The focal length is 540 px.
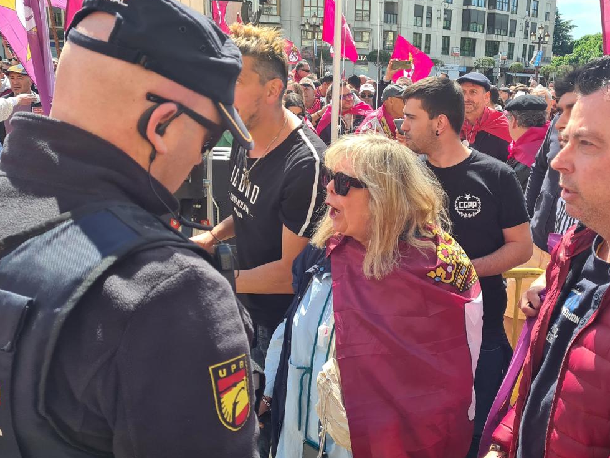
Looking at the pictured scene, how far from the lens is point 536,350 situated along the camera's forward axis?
1685 mm

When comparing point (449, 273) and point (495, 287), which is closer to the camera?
point (449, 273)

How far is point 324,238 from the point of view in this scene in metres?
2.35

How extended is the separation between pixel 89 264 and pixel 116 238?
0.06 metres

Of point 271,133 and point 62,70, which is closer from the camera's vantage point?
point 62,70

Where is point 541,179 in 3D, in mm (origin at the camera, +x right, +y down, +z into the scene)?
(1849, -386, 4218)

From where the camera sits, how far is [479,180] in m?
2.91

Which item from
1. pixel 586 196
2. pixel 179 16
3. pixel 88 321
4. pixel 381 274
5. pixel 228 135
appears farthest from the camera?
pixel 228 135

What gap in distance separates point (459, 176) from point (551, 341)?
1.47 m

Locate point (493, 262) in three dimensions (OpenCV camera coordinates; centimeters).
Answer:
(99, 17, 282)

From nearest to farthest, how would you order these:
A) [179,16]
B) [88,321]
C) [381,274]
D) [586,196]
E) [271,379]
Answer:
[88,321] < [179,16] < [586,196] < [381,274] < [271,379]

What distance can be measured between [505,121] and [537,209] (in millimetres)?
2276

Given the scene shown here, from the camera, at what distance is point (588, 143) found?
1.53 m

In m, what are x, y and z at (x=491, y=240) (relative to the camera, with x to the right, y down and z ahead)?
(1.01, 0.06, 2.92)

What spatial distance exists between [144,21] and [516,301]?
105 inches

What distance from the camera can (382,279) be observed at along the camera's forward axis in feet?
6.99

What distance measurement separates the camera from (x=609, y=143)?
4.86 feet

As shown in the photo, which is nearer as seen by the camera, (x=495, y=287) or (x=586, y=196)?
(x=586, y=196)

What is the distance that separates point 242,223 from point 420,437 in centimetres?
134

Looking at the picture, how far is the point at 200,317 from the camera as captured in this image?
951mm

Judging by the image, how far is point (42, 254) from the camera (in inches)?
37.2

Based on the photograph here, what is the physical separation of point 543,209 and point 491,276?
3.08ft

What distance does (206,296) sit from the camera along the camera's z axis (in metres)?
0.98
